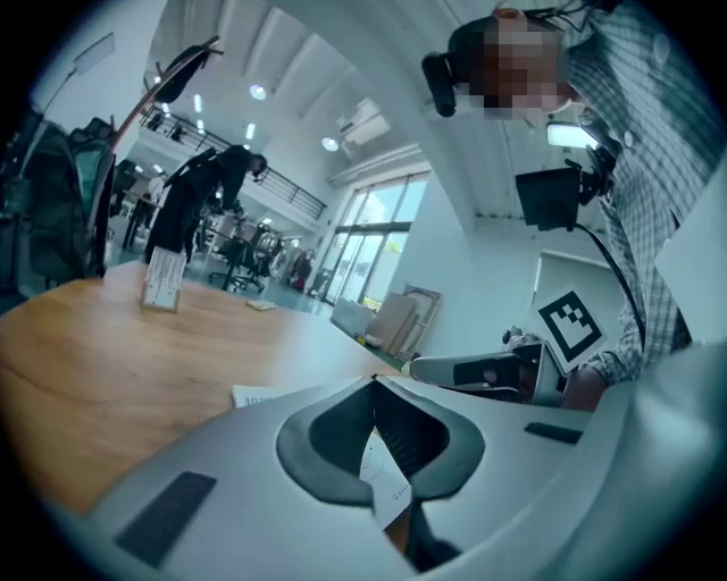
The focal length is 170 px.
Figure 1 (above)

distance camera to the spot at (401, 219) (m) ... 4.07
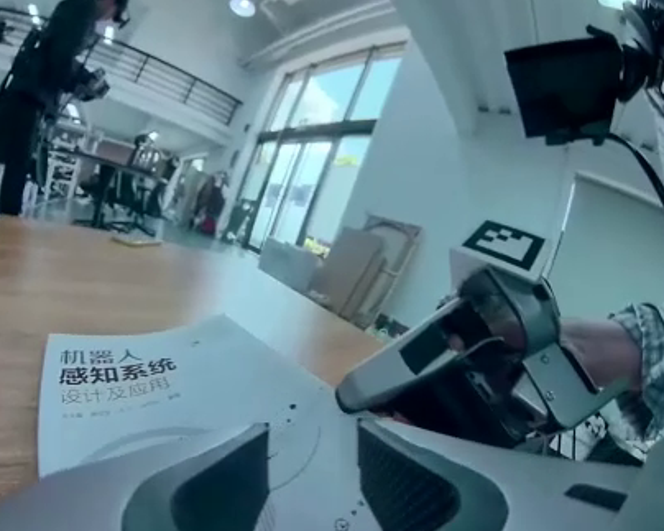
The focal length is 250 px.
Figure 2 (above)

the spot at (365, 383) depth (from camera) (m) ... 0.14
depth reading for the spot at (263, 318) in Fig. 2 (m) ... 0.43
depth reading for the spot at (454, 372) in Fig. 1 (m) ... 0.14
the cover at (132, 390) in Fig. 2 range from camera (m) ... 0.14
